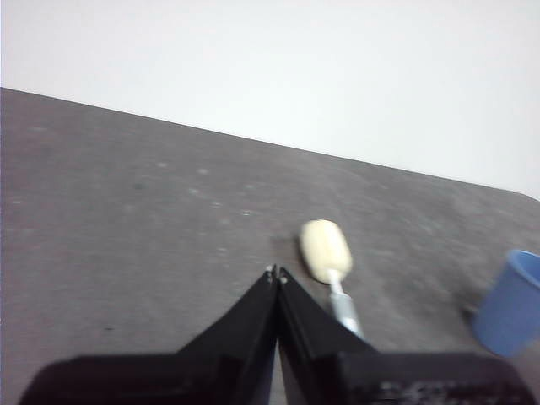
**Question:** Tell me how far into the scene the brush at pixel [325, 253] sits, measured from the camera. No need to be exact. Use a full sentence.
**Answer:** The picture puts the brush at pixel [325, 253] at a depth of 45 centimeters.

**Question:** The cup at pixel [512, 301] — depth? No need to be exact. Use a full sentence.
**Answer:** The z-distance from the camera to the cup at pixel [512, 301] is 42 centimeters.

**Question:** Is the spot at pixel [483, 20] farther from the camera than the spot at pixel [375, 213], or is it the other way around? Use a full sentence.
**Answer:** Looking at the spot at pixel [483, 20] and the spot at pixel [375, 213], the one further back is the spot at pixel [483, 20].

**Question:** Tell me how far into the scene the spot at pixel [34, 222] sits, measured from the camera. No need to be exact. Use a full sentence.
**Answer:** Measured from the camera, the spot at pixel [34, 222] is 40 centimeters away.

